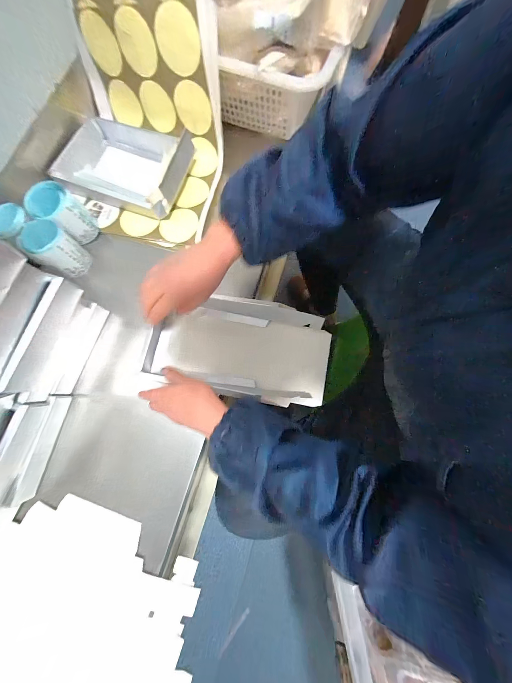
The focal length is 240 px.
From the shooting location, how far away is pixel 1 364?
1.017 feet

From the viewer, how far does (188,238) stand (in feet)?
1.597

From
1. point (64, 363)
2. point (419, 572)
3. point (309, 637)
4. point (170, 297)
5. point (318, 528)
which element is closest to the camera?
point (419, 572)

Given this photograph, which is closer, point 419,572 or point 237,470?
point 419,572

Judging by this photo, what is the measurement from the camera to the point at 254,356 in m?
0.454

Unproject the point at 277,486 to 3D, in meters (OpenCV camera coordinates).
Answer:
(0.023, 0.158, 0.265)

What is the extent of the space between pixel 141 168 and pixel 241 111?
9.52 inches

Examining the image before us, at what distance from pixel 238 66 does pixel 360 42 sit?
1.417 feet

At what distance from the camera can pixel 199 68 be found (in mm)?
418

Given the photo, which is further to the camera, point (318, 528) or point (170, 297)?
point (170, 297)

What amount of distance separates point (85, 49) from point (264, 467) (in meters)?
0.813

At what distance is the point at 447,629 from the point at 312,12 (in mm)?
700

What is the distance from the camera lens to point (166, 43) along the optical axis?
0.408 metres

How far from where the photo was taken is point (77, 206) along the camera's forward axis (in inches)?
17.42

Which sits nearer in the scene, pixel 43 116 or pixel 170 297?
pixel 170 297

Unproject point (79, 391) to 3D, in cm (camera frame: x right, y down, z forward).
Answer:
(-32.1, 9.2, 44.3)

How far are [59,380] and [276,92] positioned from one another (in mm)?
628

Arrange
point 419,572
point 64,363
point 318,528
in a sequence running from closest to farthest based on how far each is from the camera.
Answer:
1. point 419,572
2. point 318,528
3. point 64,363

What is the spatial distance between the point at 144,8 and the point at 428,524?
787 mm

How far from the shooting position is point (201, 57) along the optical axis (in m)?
0.414

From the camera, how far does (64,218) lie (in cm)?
42.5

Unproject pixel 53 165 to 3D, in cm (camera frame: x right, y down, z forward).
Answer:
(-40.0, -34.8, 48.3)

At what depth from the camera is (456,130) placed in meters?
0.241
